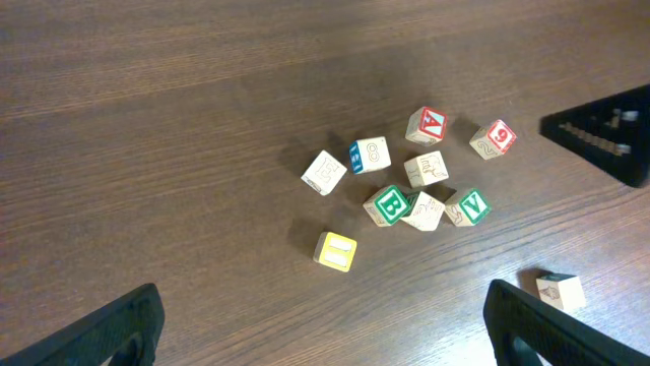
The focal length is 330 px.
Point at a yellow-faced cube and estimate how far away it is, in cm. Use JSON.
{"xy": [337, 247], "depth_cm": 30.7}
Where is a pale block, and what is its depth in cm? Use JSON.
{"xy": [326, 171], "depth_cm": 31.7}
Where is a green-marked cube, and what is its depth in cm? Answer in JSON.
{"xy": [387, 206], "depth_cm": 32.5}
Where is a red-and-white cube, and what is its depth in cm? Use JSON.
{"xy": [493, 138], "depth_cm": 36.7}
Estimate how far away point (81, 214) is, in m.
0.292
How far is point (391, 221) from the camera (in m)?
0.325
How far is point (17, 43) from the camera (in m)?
0.303
